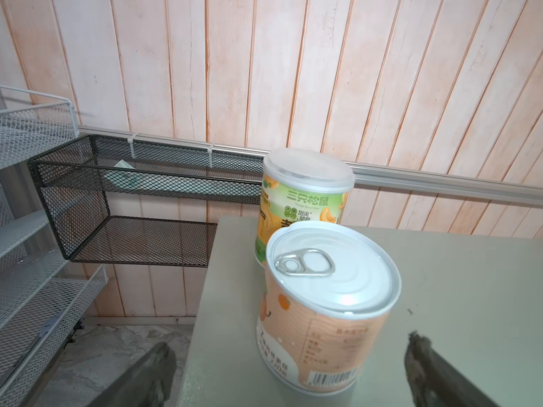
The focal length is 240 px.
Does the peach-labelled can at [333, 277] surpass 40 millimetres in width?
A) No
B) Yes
B
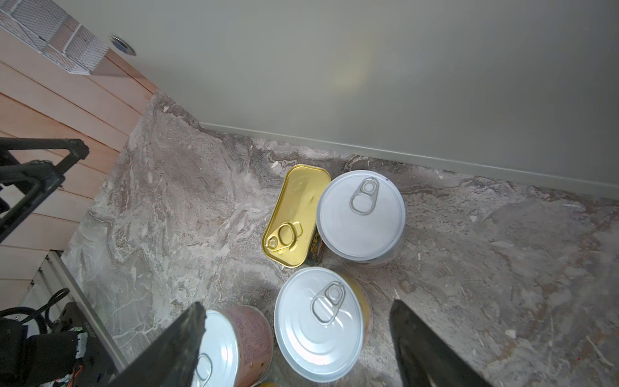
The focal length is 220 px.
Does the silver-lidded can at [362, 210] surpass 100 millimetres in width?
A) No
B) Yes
A
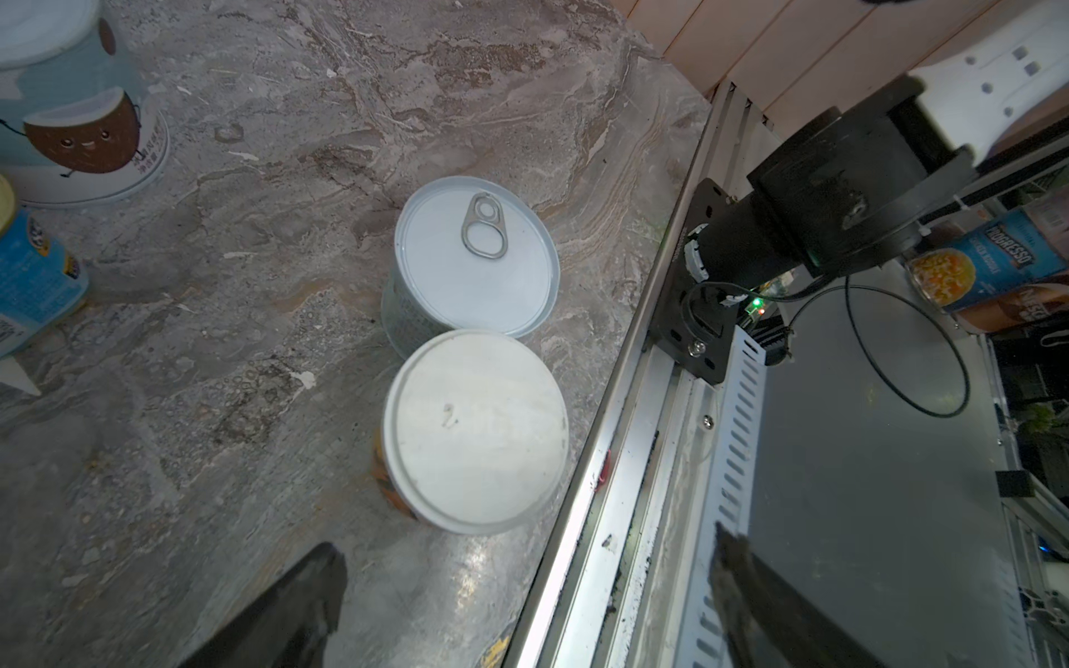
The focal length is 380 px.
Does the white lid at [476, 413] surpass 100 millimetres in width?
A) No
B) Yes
A
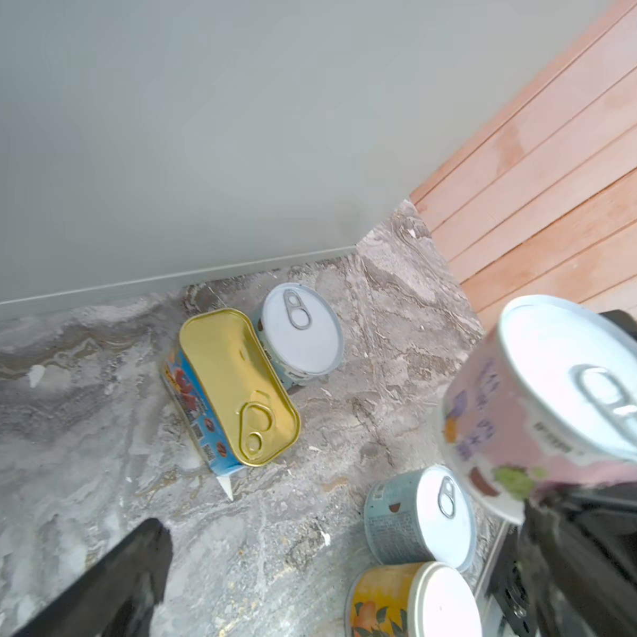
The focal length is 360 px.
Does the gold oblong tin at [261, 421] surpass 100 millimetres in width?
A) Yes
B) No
B
